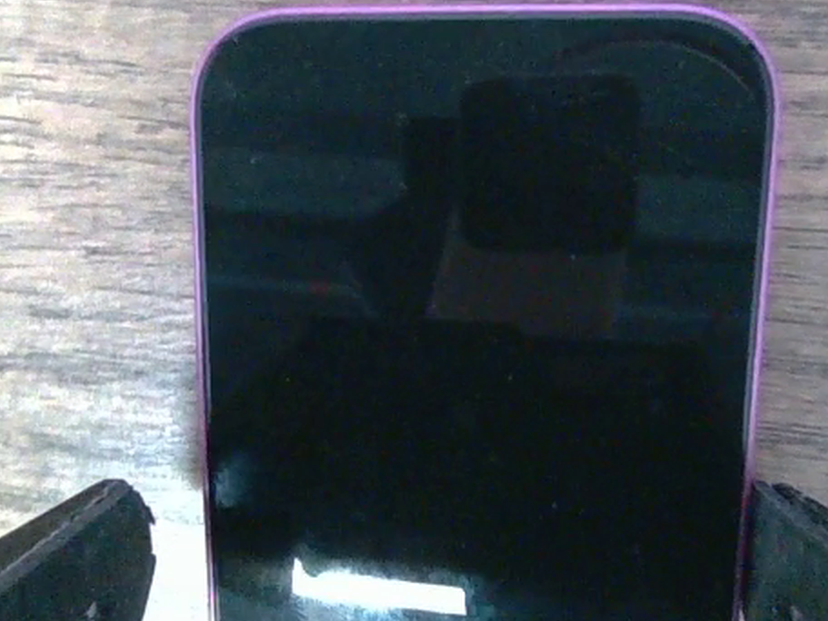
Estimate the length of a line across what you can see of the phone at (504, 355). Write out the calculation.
Physical size ≈ 7.3 cm
Opposite edges: (198, 355), (759, 355)
Size in the image = 759 - 198 = 561 px
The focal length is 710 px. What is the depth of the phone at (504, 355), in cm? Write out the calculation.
Distance from the camera = focal length · physical size / size in the image = 710 · 7.3 / 561 = 9.2 cm
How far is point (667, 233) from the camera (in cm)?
8.5
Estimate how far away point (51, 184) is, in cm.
10.0
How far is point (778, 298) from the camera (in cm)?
9.1
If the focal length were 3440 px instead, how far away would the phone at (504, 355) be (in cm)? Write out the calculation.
Distance from the camera = focal length · physical size / size in the image = 3440 · 7.3 / 561 = 44.8 cm
